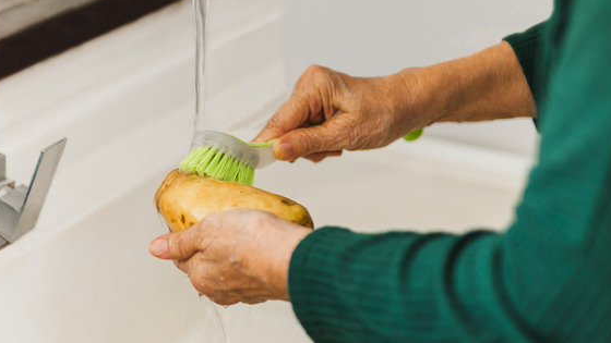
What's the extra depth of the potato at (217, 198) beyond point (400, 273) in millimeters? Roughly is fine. 205 mm
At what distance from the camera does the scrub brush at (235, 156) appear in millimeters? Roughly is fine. 1238 mm
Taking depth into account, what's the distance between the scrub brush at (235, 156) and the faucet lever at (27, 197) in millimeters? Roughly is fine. 190 mm
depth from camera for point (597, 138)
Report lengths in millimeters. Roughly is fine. 877 mm
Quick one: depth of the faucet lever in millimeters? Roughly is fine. 1252 mm
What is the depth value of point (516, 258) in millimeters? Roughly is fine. 922 mm
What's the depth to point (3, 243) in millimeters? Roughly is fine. 1295 mm
